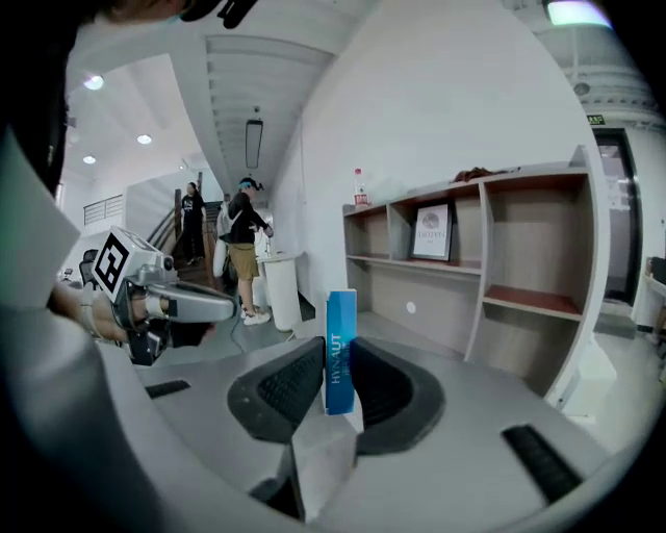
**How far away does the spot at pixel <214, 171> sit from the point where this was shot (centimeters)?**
Somewhere near 236.7 cm.

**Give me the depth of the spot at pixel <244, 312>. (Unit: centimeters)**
Roughly 176.9 cm from the viewpoint.

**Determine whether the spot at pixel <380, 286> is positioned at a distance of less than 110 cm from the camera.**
Yes.

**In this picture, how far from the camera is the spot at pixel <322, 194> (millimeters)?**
It's roughly 1292 mm from the lens.

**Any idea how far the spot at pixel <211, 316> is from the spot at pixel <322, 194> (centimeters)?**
The distance is about 132.5 cm.

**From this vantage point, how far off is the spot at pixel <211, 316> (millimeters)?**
Maybe 140 mm.

